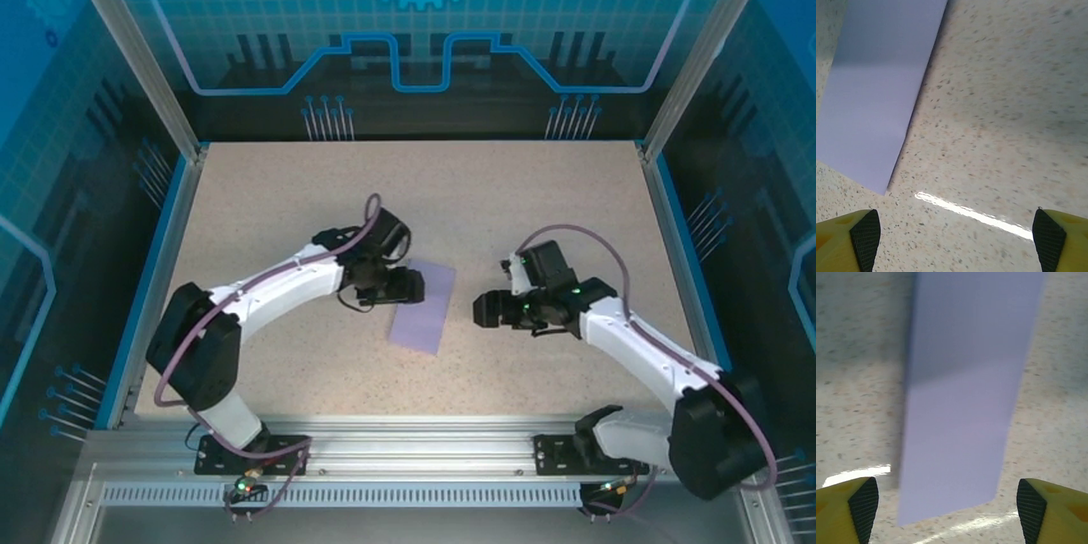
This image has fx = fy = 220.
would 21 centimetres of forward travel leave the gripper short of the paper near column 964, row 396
no
